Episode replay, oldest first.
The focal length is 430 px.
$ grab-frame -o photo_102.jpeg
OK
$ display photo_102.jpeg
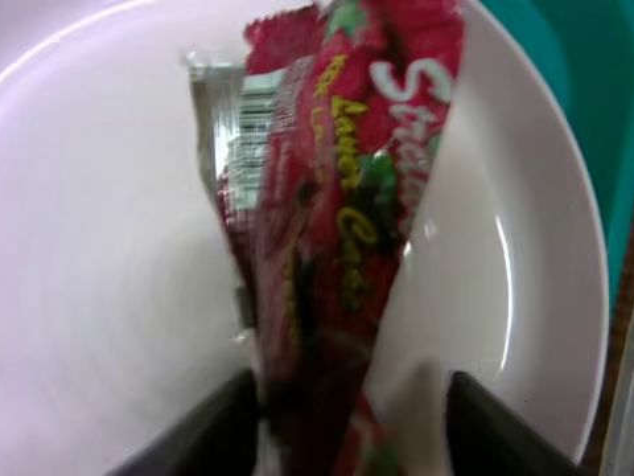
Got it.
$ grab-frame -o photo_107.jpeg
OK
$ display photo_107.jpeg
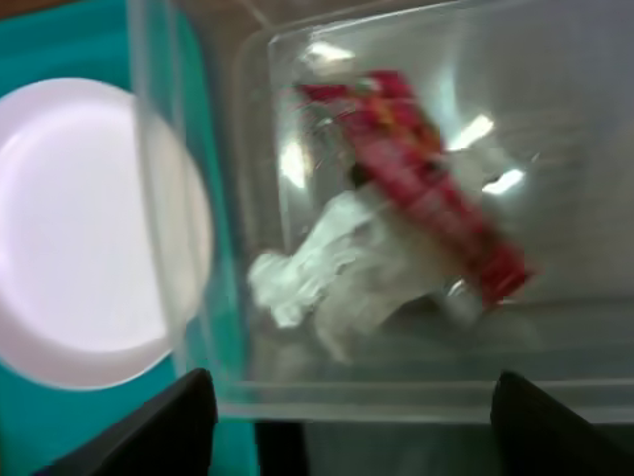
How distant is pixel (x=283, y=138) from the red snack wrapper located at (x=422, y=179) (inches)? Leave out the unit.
4.3
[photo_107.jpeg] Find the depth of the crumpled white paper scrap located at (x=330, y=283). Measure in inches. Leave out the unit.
7.4
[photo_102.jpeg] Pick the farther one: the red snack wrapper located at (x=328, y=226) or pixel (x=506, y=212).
pixel (x=506, y=212)
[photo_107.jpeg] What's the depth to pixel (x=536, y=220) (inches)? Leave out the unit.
8.5
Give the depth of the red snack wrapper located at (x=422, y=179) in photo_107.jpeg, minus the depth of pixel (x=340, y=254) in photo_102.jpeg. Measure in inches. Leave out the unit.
3.4
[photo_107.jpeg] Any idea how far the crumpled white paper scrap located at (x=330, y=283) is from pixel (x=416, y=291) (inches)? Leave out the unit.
1.5
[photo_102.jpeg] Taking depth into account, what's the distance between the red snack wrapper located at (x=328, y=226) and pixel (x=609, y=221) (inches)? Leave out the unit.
3.1
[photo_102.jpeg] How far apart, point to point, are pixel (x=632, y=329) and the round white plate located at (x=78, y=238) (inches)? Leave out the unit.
6.0
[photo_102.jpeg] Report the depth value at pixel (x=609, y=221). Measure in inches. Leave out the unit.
4.2
